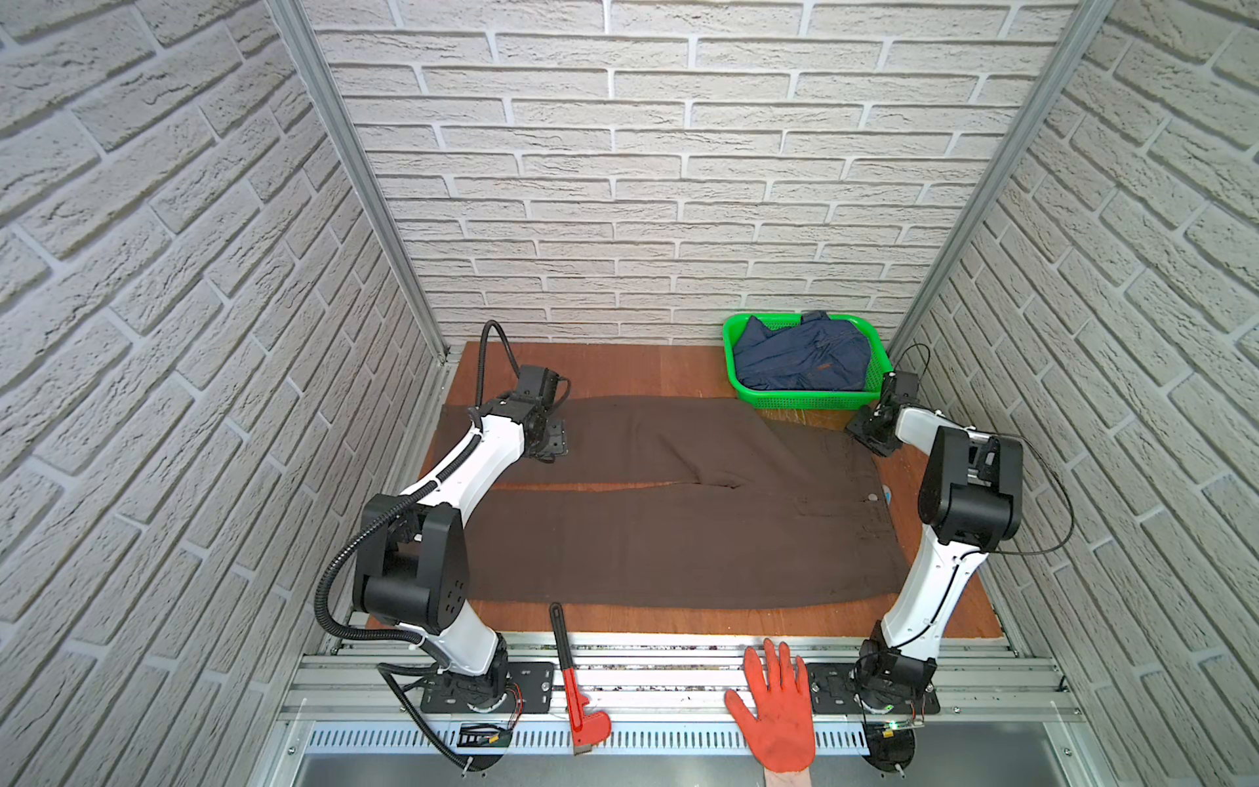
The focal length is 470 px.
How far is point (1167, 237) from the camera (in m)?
0.615
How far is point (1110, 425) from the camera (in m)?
0.692
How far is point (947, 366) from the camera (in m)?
1.076
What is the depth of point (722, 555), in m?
0.899
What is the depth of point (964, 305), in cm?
102.4
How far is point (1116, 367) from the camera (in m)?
0.682
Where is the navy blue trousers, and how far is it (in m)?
(819, 353), 1.147 m
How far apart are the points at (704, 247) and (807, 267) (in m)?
0.248
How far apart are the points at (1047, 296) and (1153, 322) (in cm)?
18.8
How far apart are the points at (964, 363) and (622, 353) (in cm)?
78.1
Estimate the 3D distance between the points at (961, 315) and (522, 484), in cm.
101.0
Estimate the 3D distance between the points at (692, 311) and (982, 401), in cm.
65.0
